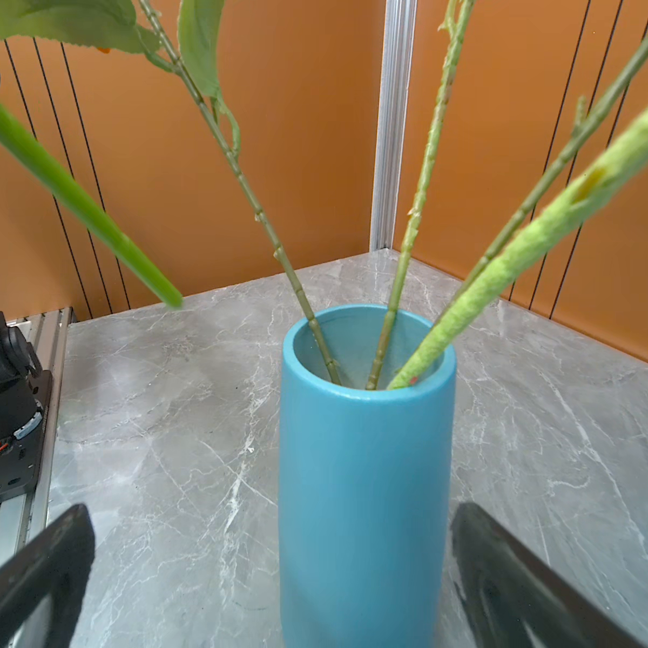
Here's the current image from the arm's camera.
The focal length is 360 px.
Question: Left or right of the claw is the blue cylindrical vase at column 366, row 477?
Answer: Should be right.

Question: How far in the gripper's pointing direction does the blue cylindrical vase at column 366, row 477 lie beyond the fingertips? (in metres)
Answer: That'd be 0.03 meters.

